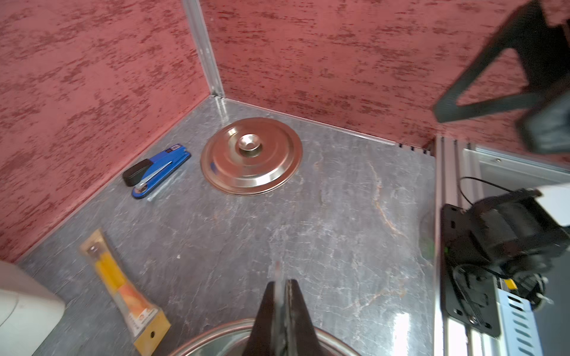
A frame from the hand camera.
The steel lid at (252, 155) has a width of 261 mm.
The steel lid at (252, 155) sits 500 mm from the camera.
